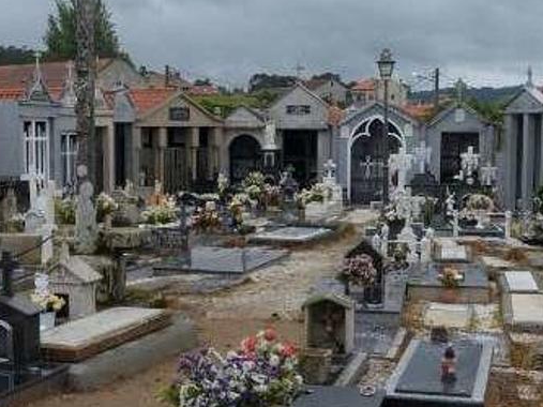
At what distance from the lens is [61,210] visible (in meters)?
21.7

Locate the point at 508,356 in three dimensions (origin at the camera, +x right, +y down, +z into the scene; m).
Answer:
(2.65, 1.71, 11.39)

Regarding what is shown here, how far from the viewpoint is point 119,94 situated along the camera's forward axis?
34816 mm

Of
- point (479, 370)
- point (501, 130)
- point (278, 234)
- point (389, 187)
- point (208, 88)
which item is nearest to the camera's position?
point (479, 370)

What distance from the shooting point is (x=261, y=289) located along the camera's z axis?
16.3m

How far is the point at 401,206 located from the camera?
21.5 meters

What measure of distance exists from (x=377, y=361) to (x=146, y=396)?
2.86 m

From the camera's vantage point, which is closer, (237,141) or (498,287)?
(498,287)

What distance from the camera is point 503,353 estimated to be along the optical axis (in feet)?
37.7

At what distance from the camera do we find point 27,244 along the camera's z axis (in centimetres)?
1910

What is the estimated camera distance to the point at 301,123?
39.6 metres

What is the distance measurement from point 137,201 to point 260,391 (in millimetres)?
21209

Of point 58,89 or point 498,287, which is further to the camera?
point 58,89

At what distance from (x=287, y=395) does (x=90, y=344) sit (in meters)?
4.28

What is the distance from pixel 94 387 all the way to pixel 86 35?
22.3 feet

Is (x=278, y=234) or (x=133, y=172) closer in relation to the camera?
(x=278, y=234)

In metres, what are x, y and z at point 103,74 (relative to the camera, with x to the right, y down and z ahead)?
(-7.73, -5.95, 45.51)

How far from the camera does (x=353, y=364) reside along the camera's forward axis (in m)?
10.4

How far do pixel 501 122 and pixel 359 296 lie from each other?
89.4ft

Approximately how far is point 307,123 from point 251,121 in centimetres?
224

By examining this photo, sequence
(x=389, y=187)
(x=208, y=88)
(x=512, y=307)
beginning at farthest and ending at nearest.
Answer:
(x=208, y=88), (x=389, y=187), (x=512, y=307)

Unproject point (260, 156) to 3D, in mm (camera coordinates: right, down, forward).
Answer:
(-442, -1899, 40749)

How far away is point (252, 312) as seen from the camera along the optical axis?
1428 centimetres
